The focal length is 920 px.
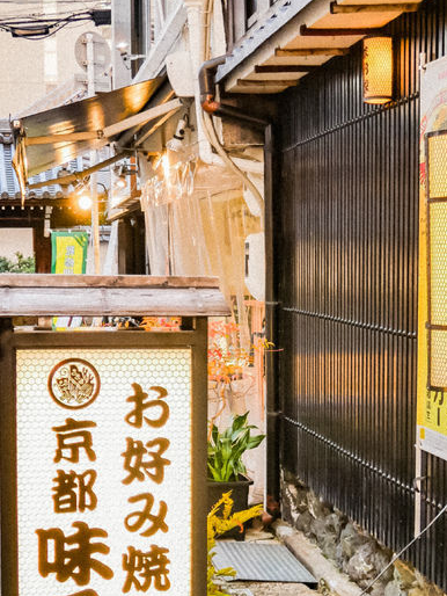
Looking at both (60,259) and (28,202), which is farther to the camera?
(28,202)

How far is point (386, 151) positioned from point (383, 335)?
4.80 feet

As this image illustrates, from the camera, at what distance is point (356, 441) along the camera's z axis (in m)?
8.13

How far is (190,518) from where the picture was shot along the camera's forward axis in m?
4.76

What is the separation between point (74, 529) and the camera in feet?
15.2

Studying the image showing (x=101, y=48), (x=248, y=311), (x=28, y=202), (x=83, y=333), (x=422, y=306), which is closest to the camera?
(x=83, y=333)

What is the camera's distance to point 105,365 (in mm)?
4648

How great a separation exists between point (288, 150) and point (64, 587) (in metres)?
6.65

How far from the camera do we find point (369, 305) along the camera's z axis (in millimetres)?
7745

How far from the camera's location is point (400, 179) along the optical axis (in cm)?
708

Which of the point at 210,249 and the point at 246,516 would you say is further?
the point at 210,249

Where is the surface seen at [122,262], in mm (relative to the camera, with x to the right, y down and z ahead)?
(-2524, -865, 23245)

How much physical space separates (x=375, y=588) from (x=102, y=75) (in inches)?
744

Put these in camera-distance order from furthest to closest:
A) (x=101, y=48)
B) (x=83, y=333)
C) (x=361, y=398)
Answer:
(x=101, y=48) → (x=361, y=398) → (x=83, y=333)

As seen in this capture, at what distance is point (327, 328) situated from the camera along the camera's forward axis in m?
8.98

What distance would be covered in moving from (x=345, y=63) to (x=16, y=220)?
3159 centimetres

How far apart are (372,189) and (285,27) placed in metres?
1.51

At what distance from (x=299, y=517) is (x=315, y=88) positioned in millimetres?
4574

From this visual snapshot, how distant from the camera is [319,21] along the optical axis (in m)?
7.04

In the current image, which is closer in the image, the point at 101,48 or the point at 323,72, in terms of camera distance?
the point at 323,72

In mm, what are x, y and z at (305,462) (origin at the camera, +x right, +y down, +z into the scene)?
(874, 1753, 9742)

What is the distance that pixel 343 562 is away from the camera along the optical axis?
8.61 meters

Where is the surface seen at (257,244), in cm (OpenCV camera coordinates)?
(42, -65, 1131)
